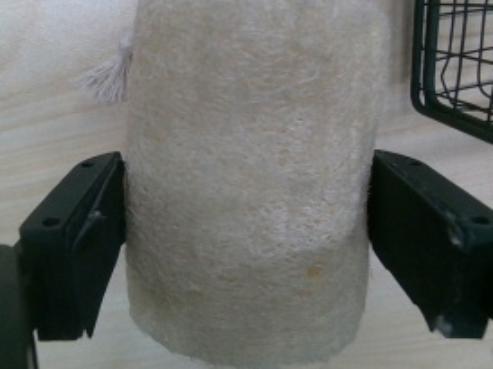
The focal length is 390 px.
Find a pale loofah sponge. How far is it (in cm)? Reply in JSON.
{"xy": [258, 72], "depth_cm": 7.1}
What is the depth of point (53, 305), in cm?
6.7
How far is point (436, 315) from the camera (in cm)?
7.1
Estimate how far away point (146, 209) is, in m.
0.084
